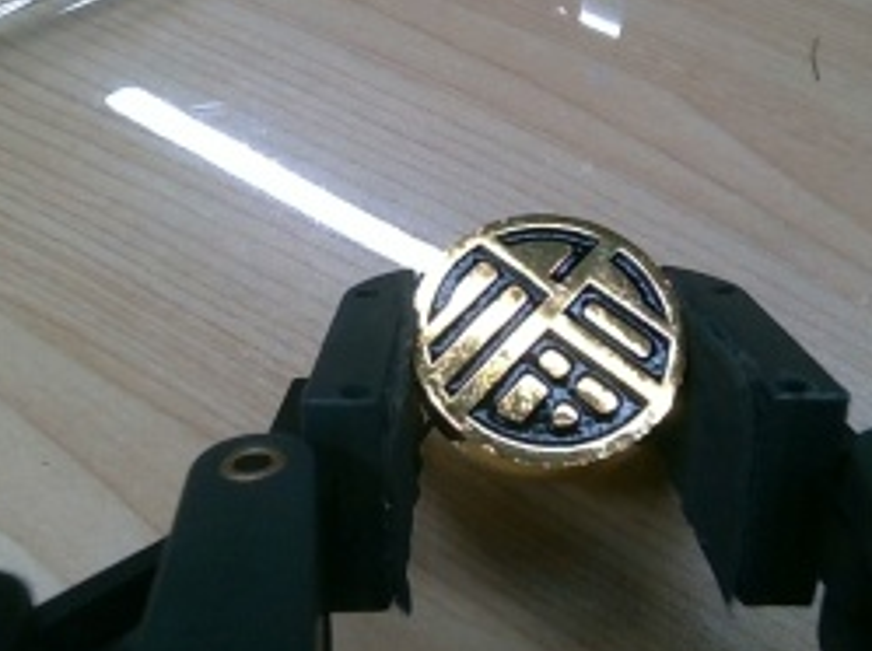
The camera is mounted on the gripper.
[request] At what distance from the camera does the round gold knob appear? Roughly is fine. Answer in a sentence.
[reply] The distance from the camera to the round gold knob is 8 cm.
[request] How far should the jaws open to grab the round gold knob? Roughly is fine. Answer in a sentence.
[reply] A grasp on the round gold knob requires a jaw opening of about 3 cm.
